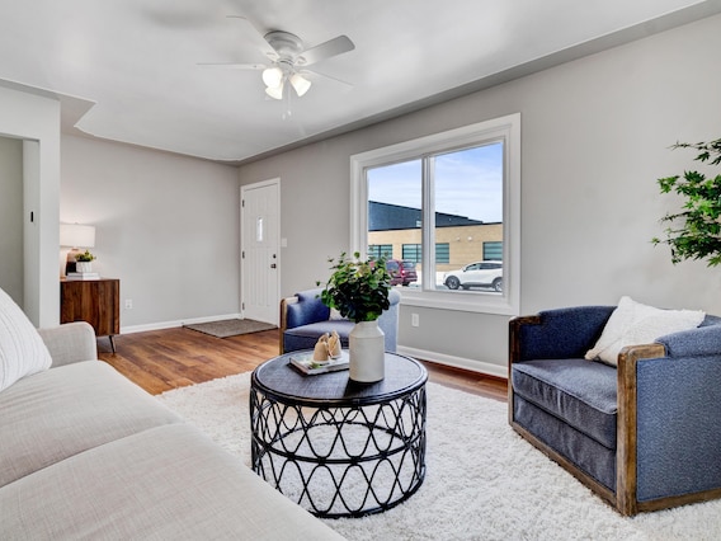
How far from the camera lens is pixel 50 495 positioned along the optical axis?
828 millimetres

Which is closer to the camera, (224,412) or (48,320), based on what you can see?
(224,412)

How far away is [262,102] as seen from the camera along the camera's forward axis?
361cm

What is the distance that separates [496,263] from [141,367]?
128 inches

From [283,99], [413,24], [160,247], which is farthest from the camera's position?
[160,247]

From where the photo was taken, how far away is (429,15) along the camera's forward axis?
7.59 ft

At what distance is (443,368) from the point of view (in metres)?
3.50

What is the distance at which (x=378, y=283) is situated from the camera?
1759mm

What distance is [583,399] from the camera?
1667mm

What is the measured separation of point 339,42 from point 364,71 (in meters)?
0.83

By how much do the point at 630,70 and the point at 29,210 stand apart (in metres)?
5.01

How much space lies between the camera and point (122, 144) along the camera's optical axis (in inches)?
198

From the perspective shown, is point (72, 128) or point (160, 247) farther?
point (160, 247)

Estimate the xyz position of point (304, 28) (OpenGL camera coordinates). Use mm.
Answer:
(-340, 1456, -2434)

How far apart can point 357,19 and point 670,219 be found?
7.09ft

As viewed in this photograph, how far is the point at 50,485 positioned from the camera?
0.86 m

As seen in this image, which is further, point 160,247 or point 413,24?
point 160,247

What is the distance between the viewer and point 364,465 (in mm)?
1917

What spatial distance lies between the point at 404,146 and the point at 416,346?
1.93m

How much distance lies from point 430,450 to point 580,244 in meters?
1.79

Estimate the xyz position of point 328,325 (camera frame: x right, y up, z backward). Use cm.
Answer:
(-25, -42, -307)

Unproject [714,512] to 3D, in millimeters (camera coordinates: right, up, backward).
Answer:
(1347, -921, -1549)

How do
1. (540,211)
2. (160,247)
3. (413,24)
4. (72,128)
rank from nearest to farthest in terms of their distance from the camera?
(413,24), (540,211), (72,128), (160,247)
